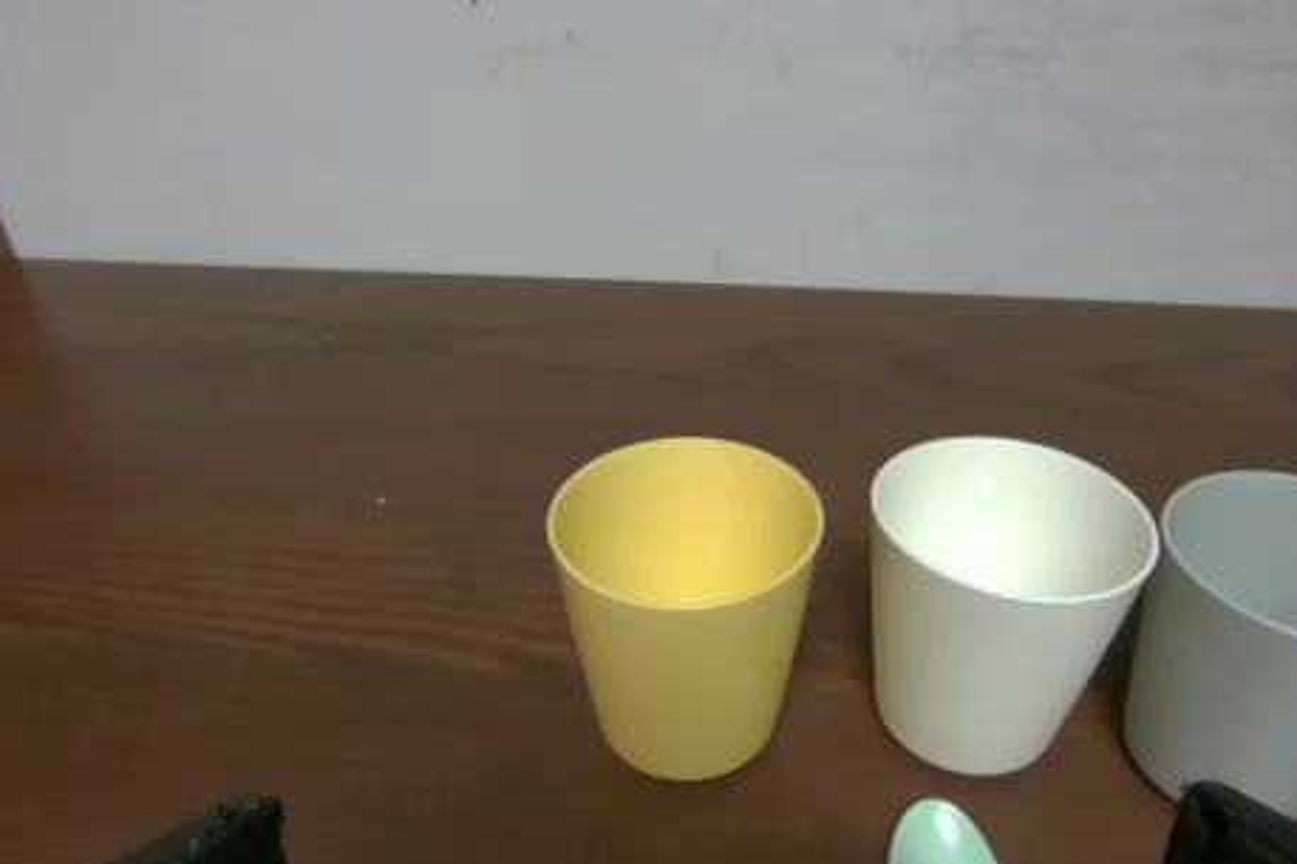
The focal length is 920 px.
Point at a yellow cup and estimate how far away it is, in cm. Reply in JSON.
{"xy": [686, 514], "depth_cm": 29.3}
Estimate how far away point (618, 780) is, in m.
0.28
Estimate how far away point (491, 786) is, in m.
0.28
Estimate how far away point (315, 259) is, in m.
0.61
